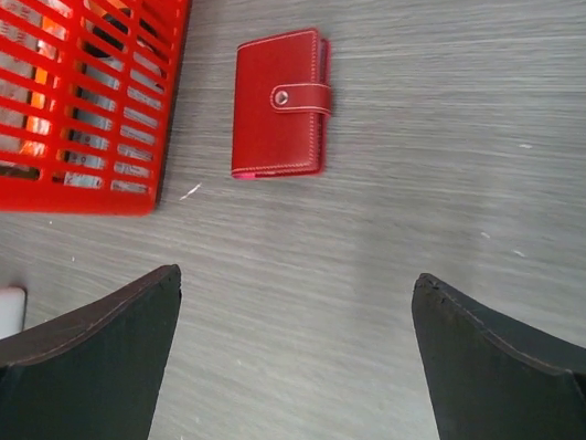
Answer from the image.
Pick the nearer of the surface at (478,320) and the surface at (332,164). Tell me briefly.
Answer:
Going with the surface at (478,320).
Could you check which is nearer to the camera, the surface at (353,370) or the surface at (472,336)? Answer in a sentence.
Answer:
The surface at (472,336) is in front.
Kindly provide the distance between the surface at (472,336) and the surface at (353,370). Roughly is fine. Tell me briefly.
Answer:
About 8 inches apart.
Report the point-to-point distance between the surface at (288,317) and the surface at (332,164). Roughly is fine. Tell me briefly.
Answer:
About 5 inches apart.
